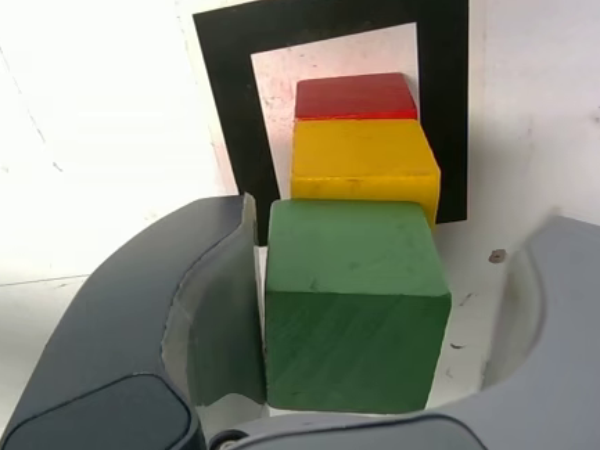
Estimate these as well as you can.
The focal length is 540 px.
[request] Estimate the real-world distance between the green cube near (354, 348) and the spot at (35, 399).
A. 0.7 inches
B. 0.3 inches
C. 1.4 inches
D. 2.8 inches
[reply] D. 2.8 inches
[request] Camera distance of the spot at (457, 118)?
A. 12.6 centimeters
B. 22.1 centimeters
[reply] B. 22.1 centimeters
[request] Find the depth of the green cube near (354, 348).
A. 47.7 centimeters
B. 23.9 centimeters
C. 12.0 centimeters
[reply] C. 12.0 centimeters
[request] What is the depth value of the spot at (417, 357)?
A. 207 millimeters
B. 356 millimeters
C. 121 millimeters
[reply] C. 121 millimeters
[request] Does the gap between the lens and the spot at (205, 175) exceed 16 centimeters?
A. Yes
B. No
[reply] A. Yes
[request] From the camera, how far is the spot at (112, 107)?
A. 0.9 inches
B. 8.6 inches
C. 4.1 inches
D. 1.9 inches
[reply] B. 8.6 inches
